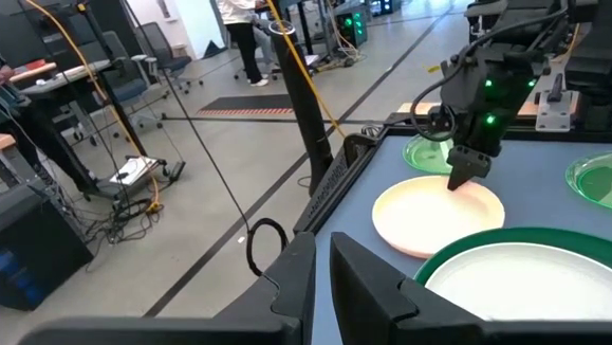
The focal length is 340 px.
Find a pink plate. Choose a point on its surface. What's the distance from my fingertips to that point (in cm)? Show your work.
Where the fingertips would meet: at (323, 254), depth ~ 11.0 cm
Pink plate: at (426, 216), depth ~ 54.0 cm
Forward = object depth - fingertip depth = 54.0 - 11.0 = 43.0 cm
Right of the fingertips ~ 20.3 cm
Down from the fingertips ~ 1.6 cm
Distance = sqrt(forward**2 + right**2 + down**2) = sqrt(43.0**2 + 20.3**2 + 1.6**2) = 47.6 cm
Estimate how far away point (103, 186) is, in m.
2.91
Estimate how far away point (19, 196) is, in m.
2.08
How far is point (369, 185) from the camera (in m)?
0.65
